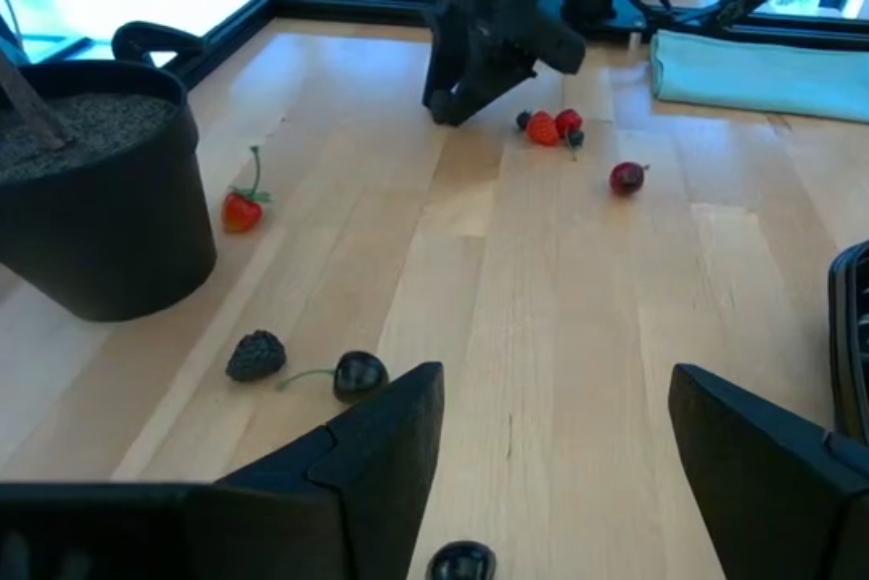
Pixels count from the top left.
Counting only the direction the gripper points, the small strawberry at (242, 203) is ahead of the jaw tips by 22.7 cm.
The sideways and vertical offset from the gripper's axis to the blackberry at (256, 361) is 13.2 cm to the left and 5.8 cm down.
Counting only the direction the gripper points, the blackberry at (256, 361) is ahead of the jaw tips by 12.3 cm.
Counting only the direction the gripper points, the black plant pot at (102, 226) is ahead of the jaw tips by 12.9 cm.
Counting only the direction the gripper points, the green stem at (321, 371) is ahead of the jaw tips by 13.2 cm.
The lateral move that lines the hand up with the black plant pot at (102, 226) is 19.3 cm to the left.
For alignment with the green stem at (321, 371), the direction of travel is left.
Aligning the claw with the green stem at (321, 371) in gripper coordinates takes 10.6 cm to the left and 6.8 cm down.
